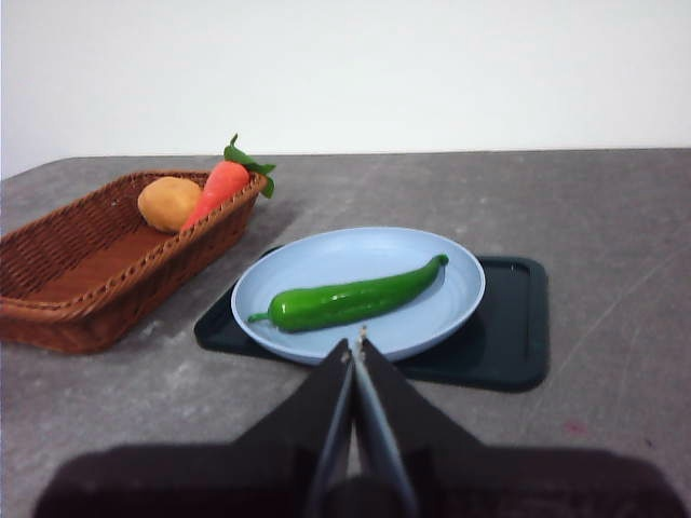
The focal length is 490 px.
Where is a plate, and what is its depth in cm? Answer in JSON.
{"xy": [368, 253], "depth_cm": 46.8}
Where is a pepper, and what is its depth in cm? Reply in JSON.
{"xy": [335, 304], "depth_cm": 36.3}
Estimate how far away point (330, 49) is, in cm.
72.6
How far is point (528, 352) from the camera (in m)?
0.33
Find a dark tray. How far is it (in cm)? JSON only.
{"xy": [498, 351], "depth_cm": 33.5}
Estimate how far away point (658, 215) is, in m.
0.49
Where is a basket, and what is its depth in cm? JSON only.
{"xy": [87, 269], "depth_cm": 49.5}
